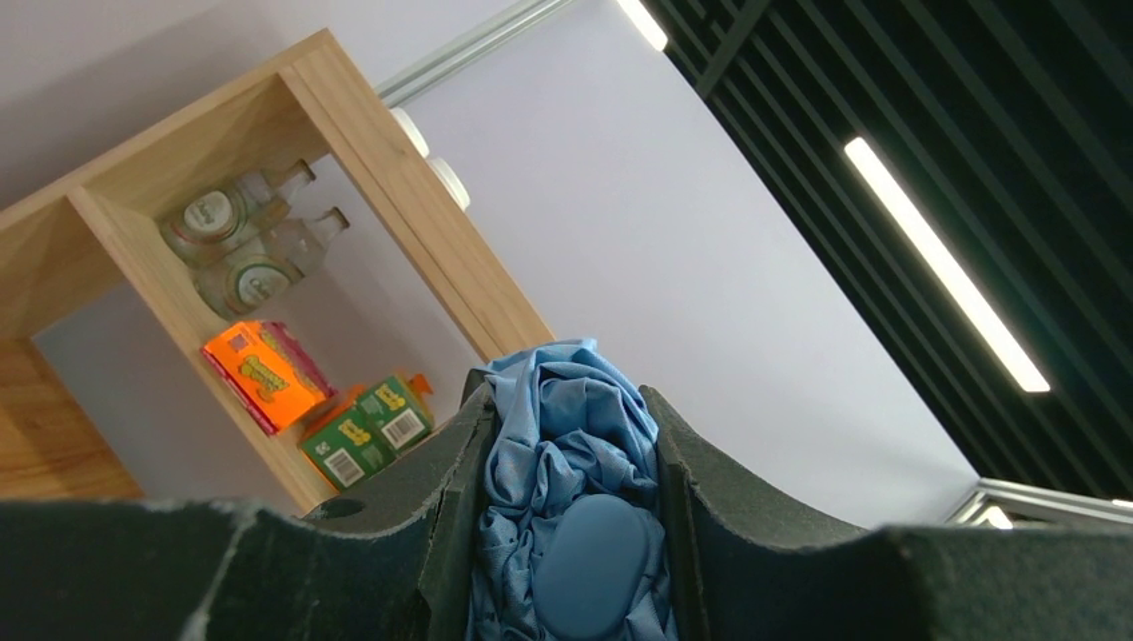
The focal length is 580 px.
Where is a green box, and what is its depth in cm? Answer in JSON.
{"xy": [348, 450], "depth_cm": 57.6}
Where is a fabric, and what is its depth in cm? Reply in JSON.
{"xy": [576, 444], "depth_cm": 10.6}
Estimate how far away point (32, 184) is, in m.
0.572
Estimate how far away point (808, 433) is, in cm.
86.1
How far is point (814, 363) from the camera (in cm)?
87.3
